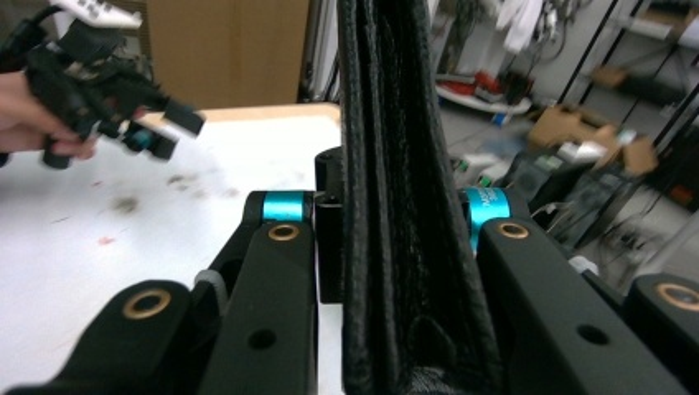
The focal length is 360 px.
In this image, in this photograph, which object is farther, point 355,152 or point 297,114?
point 297,114

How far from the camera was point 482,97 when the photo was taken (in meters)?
3.043

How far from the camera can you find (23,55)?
27.9 cm

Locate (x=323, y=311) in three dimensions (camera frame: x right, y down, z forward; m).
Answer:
(-0.022, 0.102, 0.318)

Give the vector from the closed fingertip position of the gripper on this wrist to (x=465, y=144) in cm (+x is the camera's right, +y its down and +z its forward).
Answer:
(78.3, -36.7, 232.0)

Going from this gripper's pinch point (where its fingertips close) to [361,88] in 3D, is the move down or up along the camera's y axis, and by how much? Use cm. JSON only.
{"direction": "up", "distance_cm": 3.0}

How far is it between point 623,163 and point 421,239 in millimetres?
2495

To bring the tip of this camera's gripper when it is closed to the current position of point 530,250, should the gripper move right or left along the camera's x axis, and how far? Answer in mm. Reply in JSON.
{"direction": "right", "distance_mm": 26}

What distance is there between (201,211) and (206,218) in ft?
0.041

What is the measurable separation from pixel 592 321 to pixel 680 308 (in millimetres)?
17

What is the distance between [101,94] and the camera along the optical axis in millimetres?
299

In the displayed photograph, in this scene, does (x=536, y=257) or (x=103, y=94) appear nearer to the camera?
(x=536, y=257)

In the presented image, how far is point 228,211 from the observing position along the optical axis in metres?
0.402

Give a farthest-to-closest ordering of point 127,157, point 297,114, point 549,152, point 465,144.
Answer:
point 465,144 > point 549,152 > point 297,114 > point 127,157

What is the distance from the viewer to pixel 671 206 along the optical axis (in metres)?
2.047

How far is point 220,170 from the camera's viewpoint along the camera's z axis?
464 mm

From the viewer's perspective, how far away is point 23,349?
247 mm

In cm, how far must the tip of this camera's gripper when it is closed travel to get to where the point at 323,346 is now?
21.4

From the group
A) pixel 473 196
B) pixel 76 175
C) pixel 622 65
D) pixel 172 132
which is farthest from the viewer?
pixel 622 65

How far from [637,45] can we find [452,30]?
1370 mm

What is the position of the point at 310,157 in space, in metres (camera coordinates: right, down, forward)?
(-0.057, -0.059, 0.534)

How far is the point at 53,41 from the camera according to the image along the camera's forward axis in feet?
0.941

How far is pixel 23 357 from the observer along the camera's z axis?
24.2 centimetres

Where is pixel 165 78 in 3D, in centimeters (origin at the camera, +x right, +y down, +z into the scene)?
(-88.5, -57.5, 172.0)

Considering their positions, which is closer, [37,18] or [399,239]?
[399,239]

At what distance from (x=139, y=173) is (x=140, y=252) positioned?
5.30 inches

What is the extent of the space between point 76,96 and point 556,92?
3.626 metres
